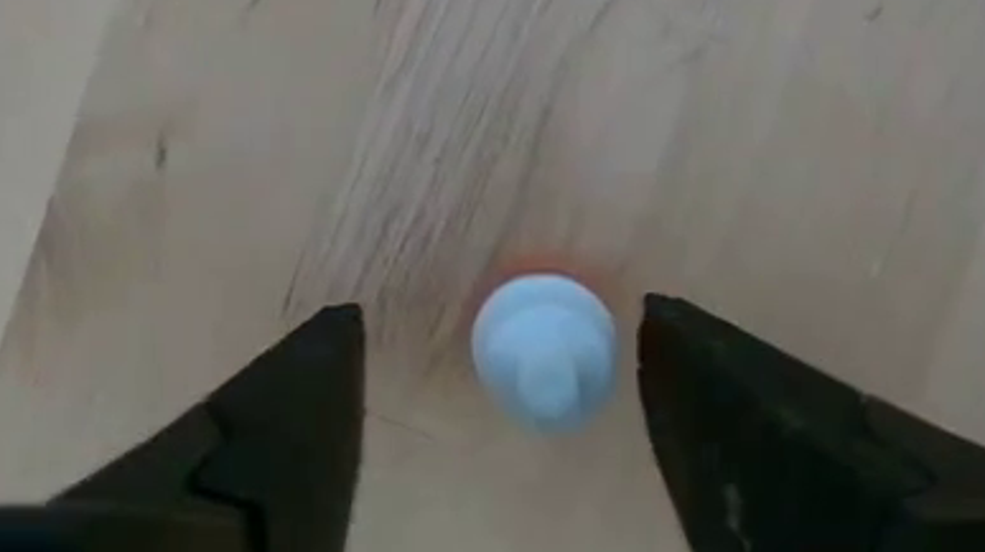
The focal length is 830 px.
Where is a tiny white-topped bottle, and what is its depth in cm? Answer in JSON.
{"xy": [545, 331], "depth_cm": 8.5}
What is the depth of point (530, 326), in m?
0.086
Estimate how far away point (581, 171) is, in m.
0.128
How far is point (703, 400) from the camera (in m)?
0.085
